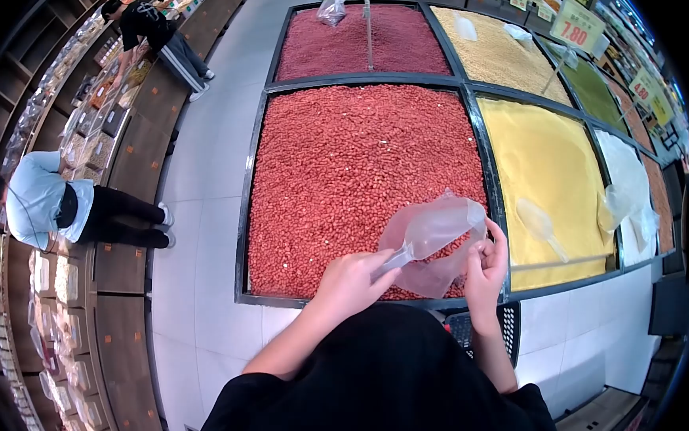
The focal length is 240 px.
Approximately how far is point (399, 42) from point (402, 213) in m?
0.865

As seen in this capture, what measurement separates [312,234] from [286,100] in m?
0.528

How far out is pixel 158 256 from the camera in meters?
1.530

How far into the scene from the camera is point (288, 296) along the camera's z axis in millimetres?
671

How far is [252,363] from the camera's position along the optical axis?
36.1 cm

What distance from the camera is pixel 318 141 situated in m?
0.699

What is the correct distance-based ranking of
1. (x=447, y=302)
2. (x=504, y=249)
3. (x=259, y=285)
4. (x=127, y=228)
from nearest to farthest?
1. (x=504, y=249)
2. (x=447, y=302)
3. (x=259, y=285)
4. (x=127, y=228)

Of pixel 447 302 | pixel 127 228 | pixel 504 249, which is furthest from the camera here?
pixel 127 228

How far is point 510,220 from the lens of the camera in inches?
25.60

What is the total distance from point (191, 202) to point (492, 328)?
202.1 cm

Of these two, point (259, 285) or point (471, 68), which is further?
point (471, 68)

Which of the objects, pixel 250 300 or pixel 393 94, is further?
pixel 393 94

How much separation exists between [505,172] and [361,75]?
63.4 cm

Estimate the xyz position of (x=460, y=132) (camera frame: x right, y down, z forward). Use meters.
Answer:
(0.393, -0.283, 0.724)

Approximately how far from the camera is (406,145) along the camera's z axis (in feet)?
2.195

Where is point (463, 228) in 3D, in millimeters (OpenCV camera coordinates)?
(202, 20, 380)

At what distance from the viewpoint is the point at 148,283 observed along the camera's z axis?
1.462 meters

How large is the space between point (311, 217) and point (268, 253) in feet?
0.566

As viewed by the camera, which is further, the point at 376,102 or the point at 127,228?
the point at 127,228

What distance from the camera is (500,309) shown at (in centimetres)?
98.0

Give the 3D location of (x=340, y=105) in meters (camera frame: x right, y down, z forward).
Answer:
(-0.011, -0.371, 0.762)

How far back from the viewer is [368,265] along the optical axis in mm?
351

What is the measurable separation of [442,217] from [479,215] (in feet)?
0.260
